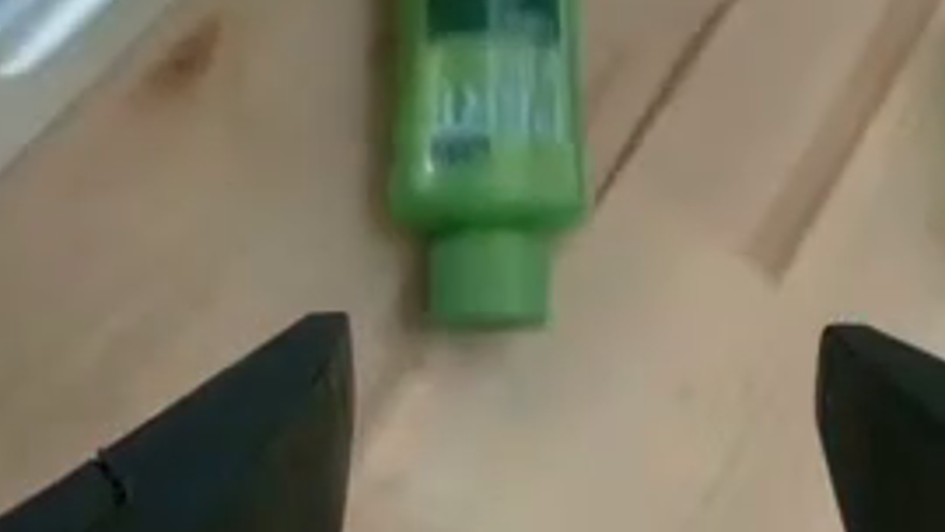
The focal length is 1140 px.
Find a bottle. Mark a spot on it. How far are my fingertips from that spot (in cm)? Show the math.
Where the fingertips would meet: at (591, 364), depth: about 11.0 cm
Bottle: at (488, 173), depth: about 21.0 cm
Forward = object depth - fingertip depth = 21.0 - 11.0 = 10.0 cm
Right of the fingertips: about -1.0 cm
Down from the fingertips: about -1.8 cm
Straight-line distance = sqrt(forward^2 + right^2 + down^2) = sqrt(10.0^2 + (-1.0)^2 + (-1.8)^2) = 10.2 cm
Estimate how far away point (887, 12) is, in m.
0.28
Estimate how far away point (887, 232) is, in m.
0.27
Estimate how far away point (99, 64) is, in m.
0.21
